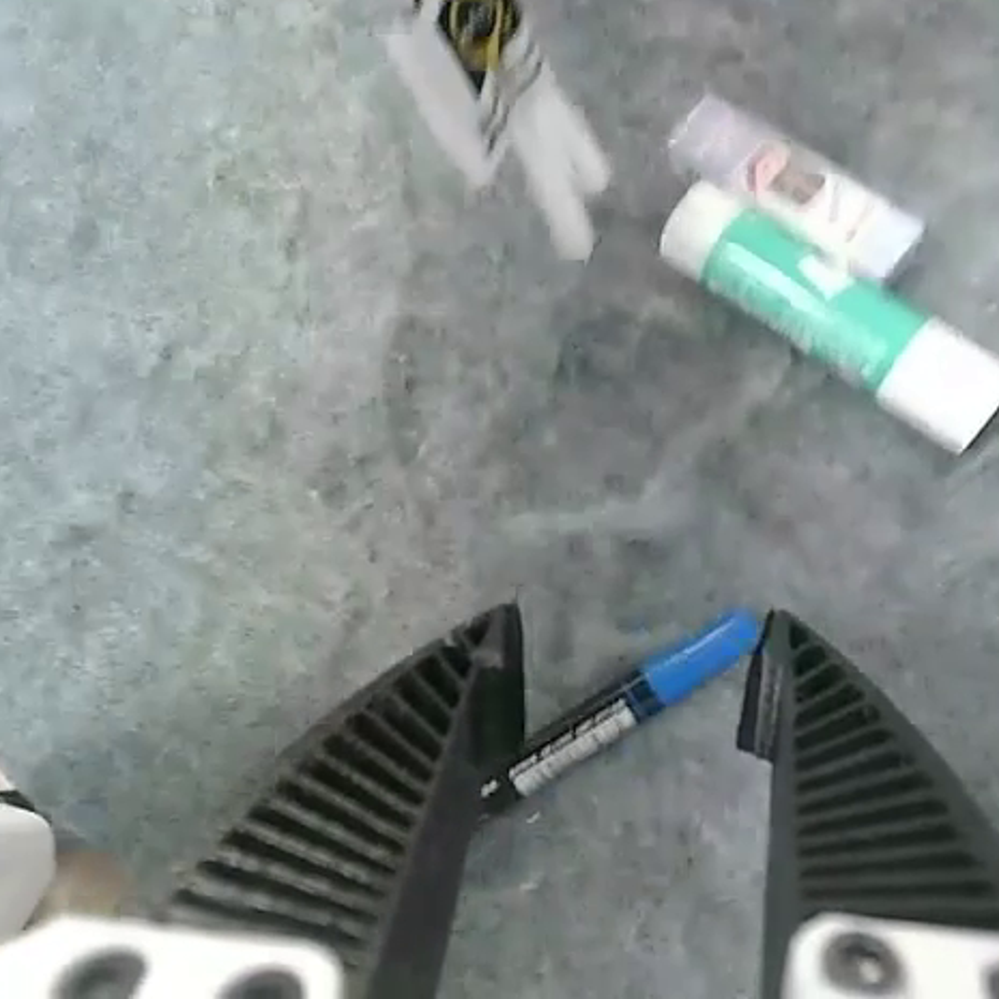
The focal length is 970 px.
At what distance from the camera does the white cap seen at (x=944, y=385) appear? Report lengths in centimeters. Maybe 20.0 centimeters.
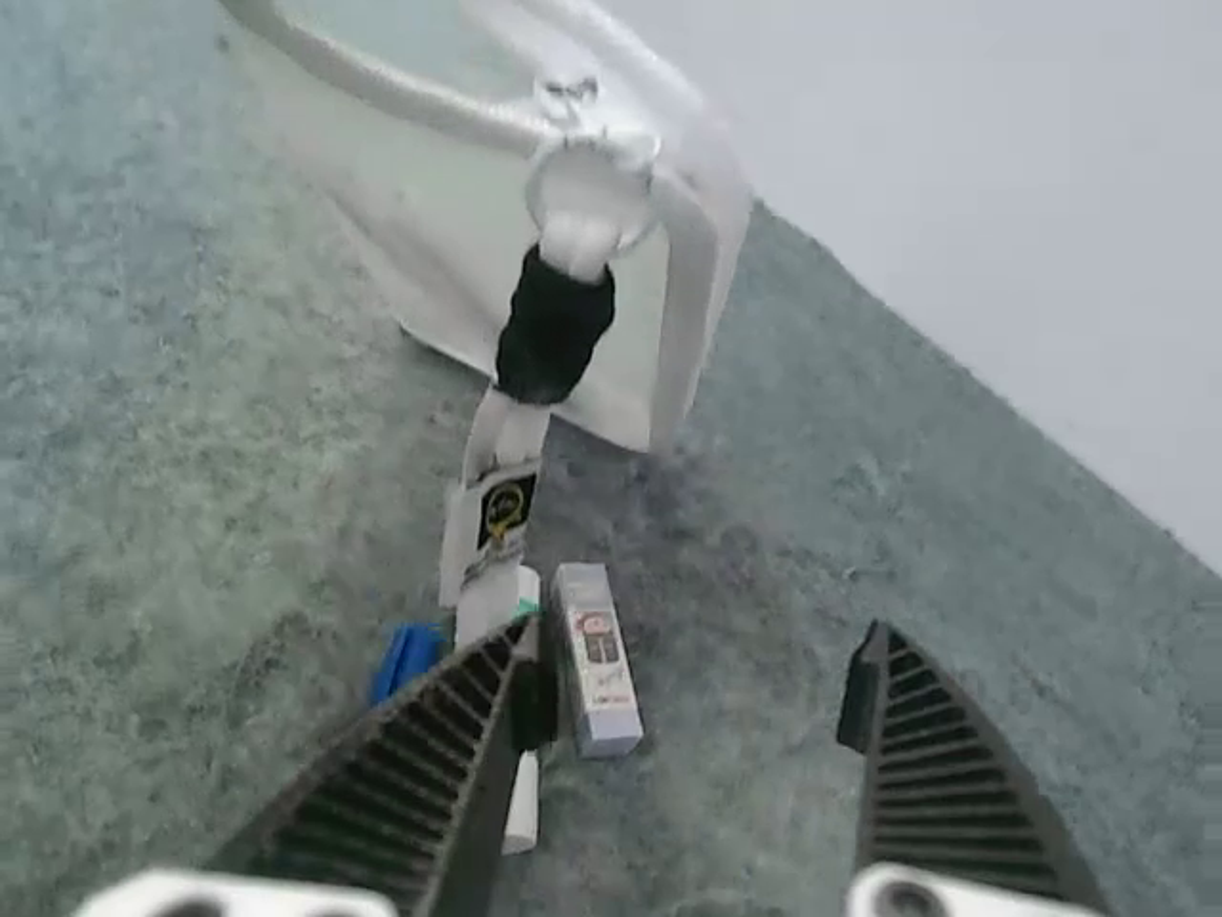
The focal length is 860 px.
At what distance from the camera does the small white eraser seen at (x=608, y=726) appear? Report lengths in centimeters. Maybe 24.5 centimeters.
